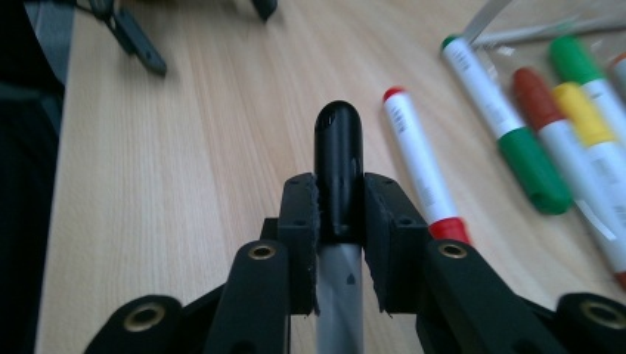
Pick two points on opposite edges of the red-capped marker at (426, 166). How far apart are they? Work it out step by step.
True span ≈ 1.4 cm
Edge pixels: (410, 173), (436, 162)
Span in the image = √((436 − 410)² + (173 − 162)²) = 28 px
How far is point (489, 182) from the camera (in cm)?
17.2
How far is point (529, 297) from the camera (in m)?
0.141
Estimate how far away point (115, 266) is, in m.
0.150
